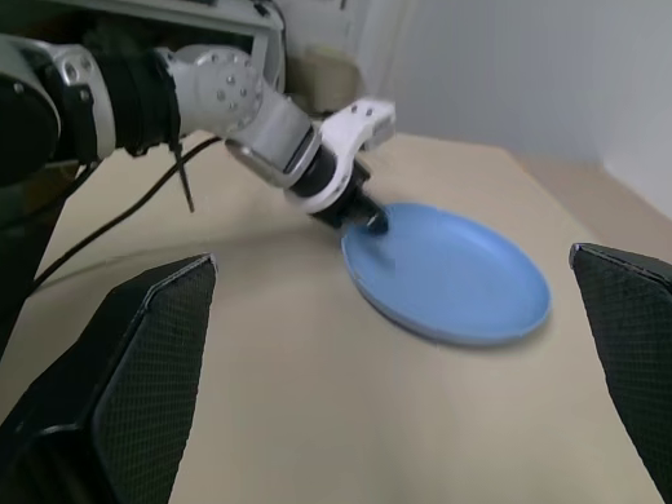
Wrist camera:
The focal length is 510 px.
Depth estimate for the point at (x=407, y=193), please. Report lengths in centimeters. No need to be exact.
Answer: The point at (x=407, y=193) sits about 59 cm away.
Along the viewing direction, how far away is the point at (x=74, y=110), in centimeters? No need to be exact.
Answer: About 28 cm.
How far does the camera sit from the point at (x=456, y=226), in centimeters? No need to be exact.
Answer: Its depth is about 51 cm.
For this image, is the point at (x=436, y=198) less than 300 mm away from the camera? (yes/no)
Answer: no
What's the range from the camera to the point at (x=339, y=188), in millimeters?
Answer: 414 mm from the camera.
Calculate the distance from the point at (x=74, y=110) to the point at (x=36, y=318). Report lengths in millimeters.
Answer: About 146 mm.
